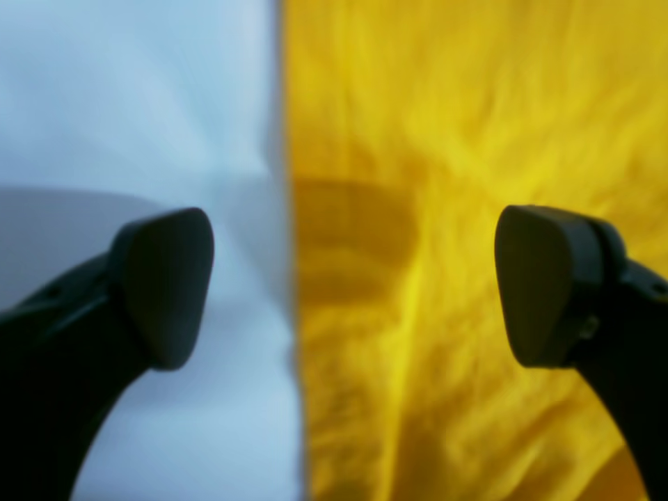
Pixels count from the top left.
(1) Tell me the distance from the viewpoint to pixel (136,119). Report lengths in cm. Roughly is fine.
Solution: 13
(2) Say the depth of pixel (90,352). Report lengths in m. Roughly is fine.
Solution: 0.07
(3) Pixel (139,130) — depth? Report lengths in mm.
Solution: 127
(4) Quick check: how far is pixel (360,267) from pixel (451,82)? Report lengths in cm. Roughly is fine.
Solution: 7
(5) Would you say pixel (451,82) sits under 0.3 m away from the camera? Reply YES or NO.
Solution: YES
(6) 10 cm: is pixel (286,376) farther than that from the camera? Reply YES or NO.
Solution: YES
